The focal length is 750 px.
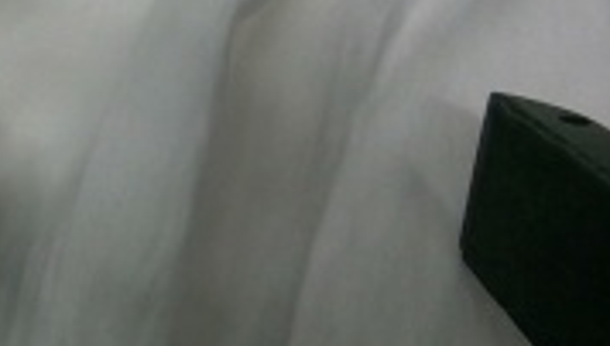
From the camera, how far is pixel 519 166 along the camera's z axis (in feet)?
0.321

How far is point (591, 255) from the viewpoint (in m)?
0.087

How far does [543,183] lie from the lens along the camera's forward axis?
0.094m

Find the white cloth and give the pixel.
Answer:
(203,42)

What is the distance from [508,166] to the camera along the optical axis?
3.93 inches
